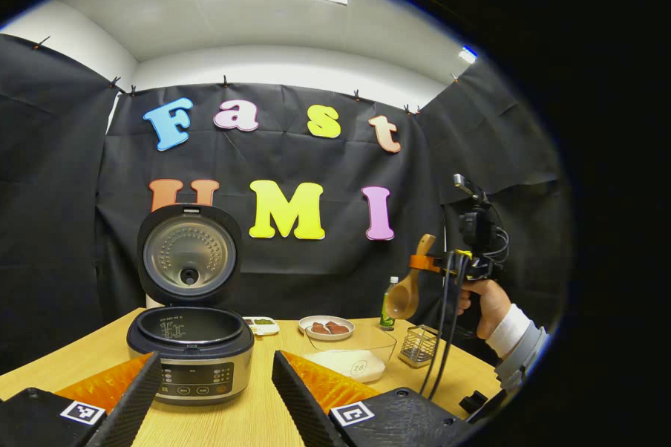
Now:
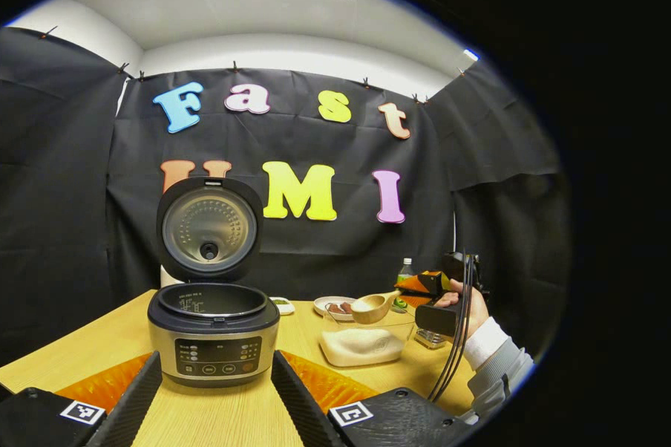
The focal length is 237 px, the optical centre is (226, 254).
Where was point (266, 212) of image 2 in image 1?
[253, 232]
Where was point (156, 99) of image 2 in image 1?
[147, 116]
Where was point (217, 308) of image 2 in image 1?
[195, 333]
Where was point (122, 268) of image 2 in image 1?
[111, 285]
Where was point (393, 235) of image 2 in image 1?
[381, 253]
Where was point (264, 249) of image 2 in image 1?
[251, 270]
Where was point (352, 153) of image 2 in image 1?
[342, 169]
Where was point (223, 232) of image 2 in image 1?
[203, 257]
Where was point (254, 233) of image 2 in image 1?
[233, 259]
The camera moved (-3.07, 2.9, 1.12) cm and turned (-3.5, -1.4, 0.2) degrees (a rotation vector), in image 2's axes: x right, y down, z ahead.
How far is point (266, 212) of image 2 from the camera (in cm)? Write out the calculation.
Match in image 1: (253, 232)
Lens distortion: small
Corrected for the turn = (253, 232) rotated by (3.5, 1.4, -0.2) degrees = (259, 217)
Parallax in x = 259 - 266 = -7 px, too small to triangulate
Depth by eye: about 94.8 cm
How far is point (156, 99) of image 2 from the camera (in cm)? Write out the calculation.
Match in image 1: (147, 116)
Lens distortion: too large to triangulate
Depth by eye: about 92.2 cm
